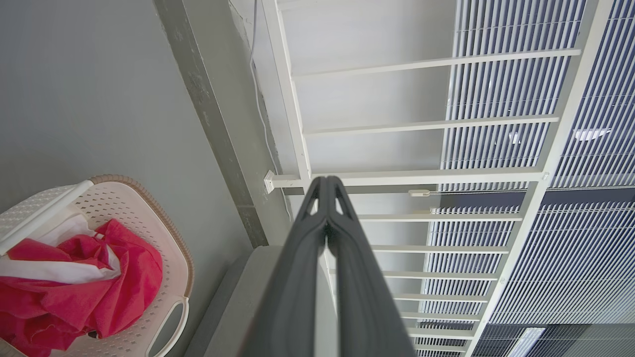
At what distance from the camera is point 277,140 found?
1134 millimetres

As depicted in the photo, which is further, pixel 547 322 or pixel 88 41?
pixel 547 322

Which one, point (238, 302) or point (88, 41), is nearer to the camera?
point (88, 41)

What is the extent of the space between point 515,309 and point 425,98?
53.19 inches

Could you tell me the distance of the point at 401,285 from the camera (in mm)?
1308

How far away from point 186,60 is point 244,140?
0.956 feet

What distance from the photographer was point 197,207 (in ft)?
2.27

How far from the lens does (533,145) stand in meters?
0.85

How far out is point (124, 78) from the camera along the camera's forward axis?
495mm

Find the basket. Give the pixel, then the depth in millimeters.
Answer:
(149, 218), 411 millimeters

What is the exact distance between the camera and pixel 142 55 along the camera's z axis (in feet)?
1.75

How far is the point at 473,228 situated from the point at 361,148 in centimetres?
61.3

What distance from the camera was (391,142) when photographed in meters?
1.08

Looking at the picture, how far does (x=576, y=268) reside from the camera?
113.5 cm

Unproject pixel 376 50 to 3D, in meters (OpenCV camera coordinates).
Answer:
(0.221, -0.448, 0.901)

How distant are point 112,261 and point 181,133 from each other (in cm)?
36.5

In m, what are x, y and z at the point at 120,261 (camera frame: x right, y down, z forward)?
(-0.318, 0.147, 0.382)

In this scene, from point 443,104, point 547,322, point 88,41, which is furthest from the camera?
point 547,322
